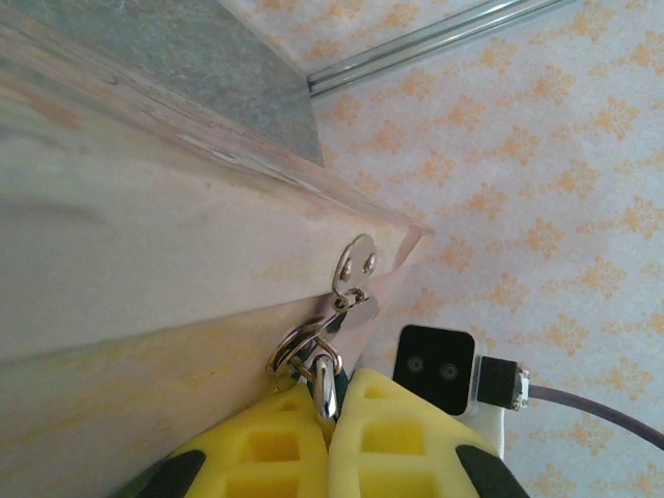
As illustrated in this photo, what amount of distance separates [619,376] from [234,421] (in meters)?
0.661

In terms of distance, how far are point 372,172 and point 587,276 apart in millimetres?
357

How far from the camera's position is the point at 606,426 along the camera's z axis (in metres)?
0.564

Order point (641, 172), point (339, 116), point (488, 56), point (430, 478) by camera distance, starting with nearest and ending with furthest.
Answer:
point (430, 478)
point (641, 172)
point (488, 56)
point (339, 116)

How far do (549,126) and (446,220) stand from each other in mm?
199

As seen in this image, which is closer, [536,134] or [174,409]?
[174,409]

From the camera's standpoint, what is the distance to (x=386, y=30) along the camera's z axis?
622 millimetres

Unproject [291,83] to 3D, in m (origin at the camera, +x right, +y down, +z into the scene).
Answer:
(-0.051, -0.236, 0.577)

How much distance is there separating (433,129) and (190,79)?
1.374ft

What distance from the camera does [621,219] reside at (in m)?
0.559

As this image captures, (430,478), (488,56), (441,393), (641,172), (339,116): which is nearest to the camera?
(430,478)

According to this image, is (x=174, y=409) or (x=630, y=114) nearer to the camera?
(x=174, y=409)

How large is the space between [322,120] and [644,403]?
0.646 m

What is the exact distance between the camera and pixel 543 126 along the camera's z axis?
23.43 inches

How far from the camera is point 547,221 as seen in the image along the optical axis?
59.4cm

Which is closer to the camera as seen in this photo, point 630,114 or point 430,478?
point 430,478

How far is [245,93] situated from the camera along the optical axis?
0.446 meters

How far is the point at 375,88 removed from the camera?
691mm

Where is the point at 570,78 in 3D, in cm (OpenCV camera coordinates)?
(35.0, -24.7, 58.2)

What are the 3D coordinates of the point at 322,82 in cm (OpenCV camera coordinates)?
(-0.8, -28.9, 70.2)

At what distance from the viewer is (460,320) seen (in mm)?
639

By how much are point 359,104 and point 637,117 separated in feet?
1.324

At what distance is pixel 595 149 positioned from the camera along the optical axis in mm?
571
